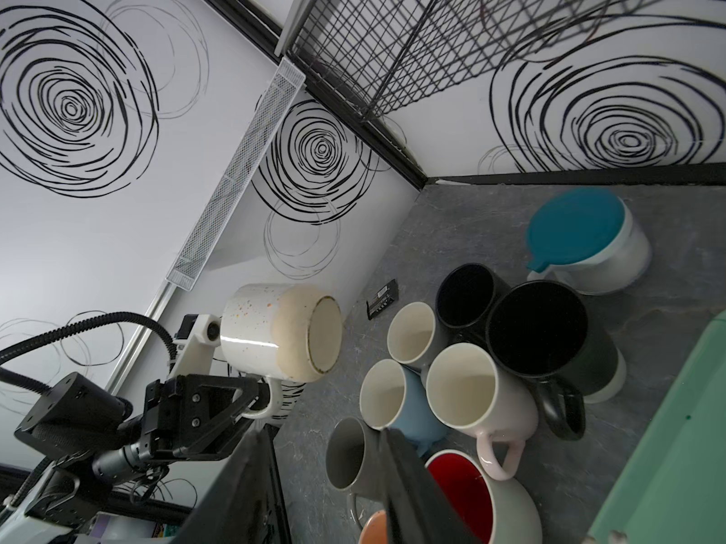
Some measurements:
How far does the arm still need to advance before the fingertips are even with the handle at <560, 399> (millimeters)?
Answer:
About 115 mm.
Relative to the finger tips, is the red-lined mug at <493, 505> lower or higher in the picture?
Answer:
Lower.
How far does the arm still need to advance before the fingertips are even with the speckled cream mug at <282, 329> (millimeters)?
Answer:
About 143 mm.
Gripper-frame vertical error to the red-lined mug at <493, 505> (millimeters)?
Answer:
Down 193 mm.
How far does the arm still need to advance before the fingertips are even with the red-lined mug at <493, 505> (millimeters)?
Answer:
About 82 mm.
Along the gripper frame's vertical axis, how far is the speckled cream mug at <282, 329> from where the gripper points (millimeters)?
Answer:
Down 67 mm.
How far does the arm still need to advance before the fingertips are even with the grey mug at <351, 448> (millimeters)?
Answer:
About 199 mm.
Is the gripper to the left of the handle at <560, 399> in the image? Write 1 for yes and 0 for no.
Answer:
1
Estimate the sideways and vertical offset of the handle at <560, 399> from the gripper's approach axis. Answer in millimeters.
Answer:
Right 199 mm; down 114 mm.
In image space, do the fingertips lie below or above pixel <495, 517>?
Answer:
Above.
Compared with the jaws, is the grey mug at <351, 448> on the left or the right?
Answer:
Right.
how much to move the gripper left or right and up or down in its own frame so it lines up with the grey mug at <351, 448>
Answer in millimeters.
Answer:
Right 42 mm; down 292 mm.
